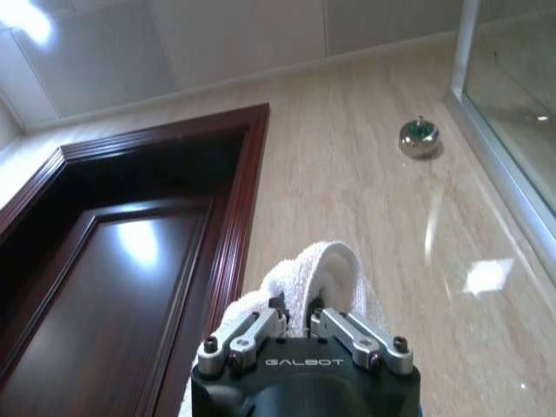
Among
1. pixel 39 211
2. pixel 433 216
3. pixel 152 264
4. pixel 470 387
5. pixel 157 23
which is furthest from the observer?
pixel 157 23

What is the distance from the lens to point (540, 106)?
0.513 m

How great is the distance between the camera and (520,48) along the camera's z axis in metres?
0.544

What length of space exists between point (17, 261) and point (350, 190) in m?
0.966

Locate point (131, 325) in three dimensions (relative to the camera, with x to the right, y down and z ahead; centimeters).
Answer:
(-35.5, 20.2, 67.3)

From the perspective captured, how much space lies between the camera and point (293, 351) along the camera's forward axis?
0.450 ft

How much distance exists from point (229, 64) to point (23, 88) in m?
0.901

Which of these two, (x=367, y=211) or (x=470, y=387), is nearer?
(x=470, y=387)

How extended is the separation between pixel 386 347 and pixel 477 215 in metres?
0.511

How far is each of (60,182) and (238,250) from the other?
0.793 m

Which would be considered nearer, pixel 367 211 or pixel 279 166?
pixel 367 211

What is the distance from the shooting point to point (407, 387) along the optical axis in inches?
4.71

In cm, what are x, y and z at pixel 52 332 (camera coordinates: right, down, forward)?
(-58.0, 22.9, 71.6)

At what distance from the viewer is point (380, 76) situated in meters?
0.916

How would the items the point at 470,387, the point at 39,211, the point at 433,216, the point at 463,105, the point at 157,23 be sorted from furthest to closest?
1. the point at 157,23
2. the point at 39,211
3. the point at 463,105
4. the point at 433,216
5. the point at 470,387

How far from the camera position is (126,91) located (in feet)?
3.829

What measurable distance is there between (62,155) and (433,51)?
1.330 m

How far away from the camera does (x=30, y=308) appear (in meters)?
0.783

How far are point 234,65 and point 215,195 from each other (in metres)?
0.423

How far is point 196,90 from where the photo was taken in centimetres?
114.5

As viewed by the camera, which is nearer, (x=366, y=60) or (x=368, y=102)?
(x=368, y=102)

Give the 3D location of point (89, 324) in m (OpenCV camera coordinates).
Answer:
(-0.480, 0.210, 0.705)

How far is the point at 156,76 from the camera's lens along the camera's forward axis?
44.31 inches
